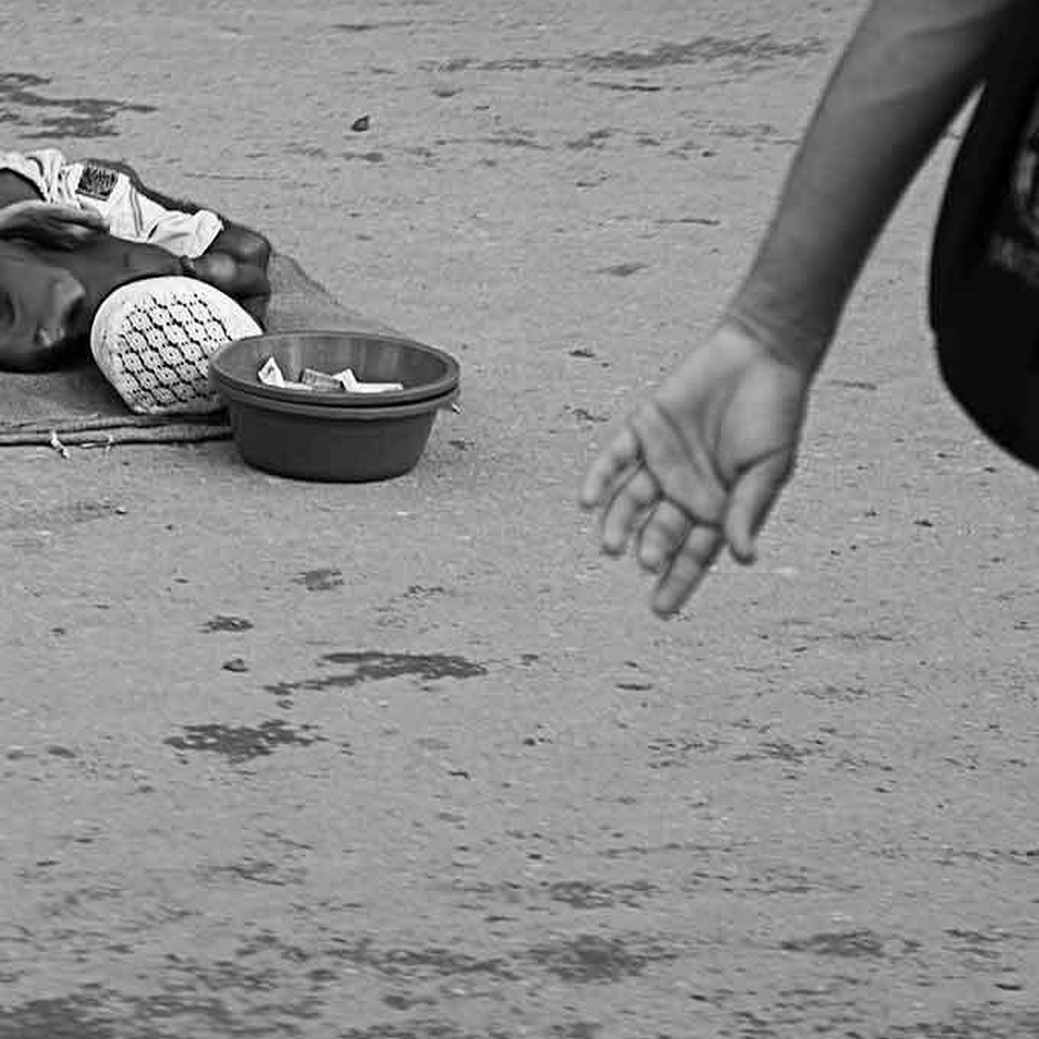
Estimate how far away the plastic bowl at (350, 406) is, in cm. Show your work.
Endpoints: (213, 382), (461, 382)
Physical size ≈ 32.5 cm
Size in pixels = 461 - 213 = 248 px
Focal length ≈ 3720 px
Distance from the camera = focal length · physical size / size in pixels = 3720 · 32.5 / 248 = 487.5 cm
